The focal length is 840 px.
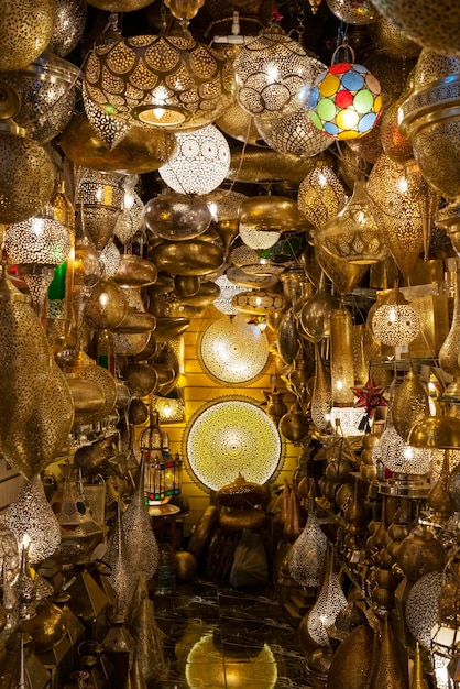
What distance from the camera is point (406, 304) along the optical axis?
2328 millimetres

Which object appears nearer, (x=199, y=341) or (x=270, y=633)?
(x=270, y=633)

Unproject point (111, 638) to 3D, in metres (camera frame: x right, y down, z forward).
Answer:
(-0.56, 1.40, 3.98)

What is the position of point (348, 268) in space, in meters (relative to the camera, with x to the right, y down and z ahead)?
(0.32, -0.21, 2.27)

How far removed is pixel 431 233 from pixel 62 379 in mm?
837

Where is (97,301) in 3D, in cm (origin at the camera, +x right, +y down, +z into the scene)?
(-39, -13, 246)

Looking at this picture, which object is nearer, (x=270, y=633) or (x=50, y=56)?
(x=50, y=56)

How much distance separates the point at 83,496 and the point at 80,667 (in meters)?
0.68

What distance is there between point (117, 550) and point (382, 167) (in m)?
3.21

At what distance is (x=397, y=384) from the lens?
3061 millimetres

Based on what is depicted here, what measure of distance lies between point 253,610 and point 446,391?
17.7 feet

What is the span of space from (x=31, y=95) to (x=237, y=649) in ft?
17.0

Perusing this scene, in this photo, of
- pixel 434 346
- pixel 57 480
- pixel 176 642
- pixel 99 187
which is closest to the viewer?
pixel 99 187

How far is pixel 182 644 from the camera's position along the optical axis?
19.3ft

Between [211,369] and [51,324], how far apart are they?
263 inches

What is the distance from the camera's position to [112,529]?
4.75m

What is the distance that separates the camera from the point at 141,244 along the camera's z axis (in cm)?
365

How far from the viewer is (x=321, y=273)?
3816 mm

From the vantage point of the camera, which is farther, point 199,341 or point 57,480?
point 199,341

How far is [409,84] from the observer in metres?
1.26

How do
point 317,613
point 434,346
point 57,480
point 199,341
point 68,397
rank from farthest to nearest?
point 199,341
point 317,613
point 57,480
point 434,346
point 68,397

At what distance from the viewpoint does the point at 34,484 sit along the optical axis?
218 cm

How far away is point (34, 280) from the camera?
1586 millimetres
